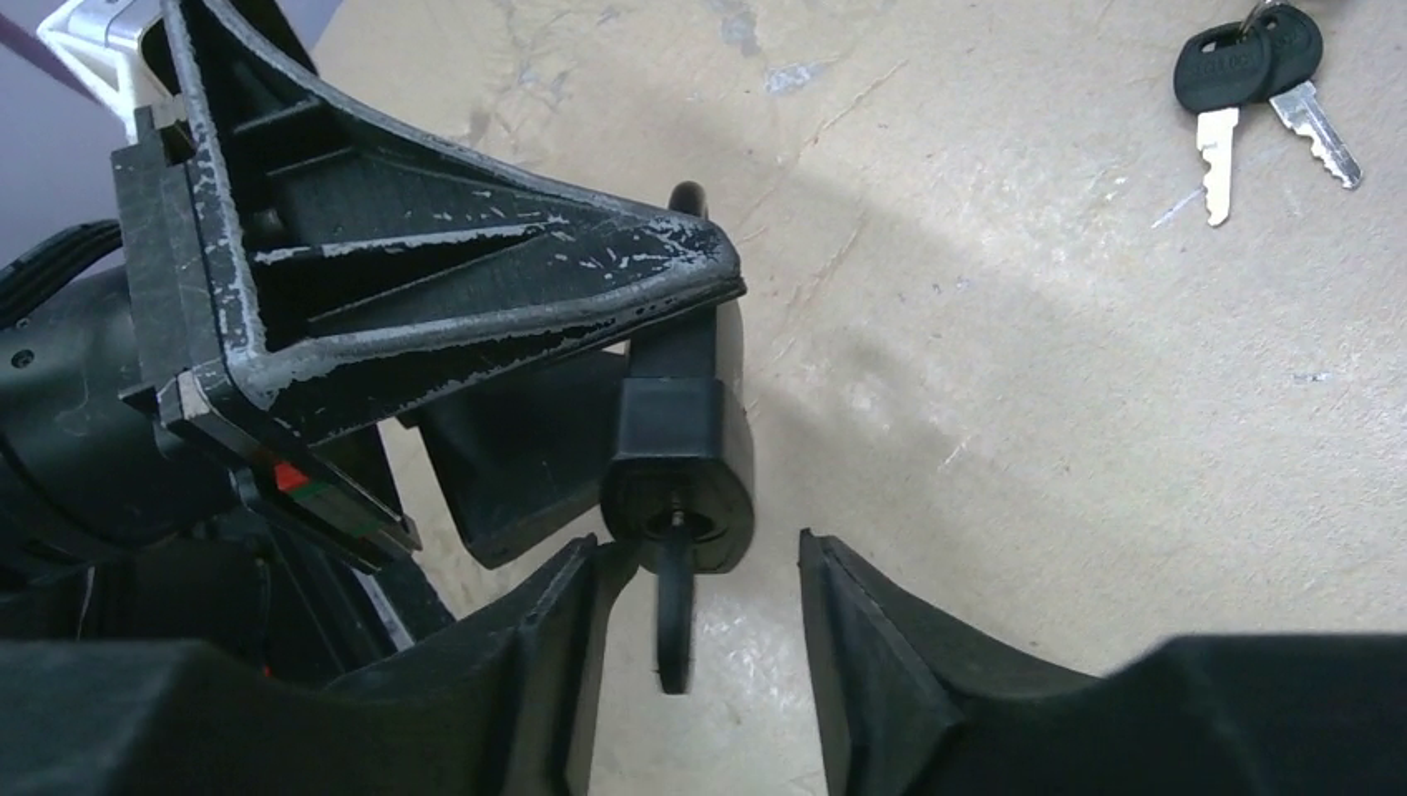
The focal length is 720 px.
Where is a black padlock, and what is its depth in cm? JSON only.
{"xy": [676, 488], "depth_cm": 12.7}
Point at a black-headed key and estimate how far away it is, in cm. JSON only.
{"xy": [1223, 73], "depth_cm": 19.2}
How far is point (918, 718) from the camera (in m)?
0.069
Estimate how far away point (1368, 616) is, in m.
0.163
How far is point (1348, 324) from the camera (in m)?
0.176
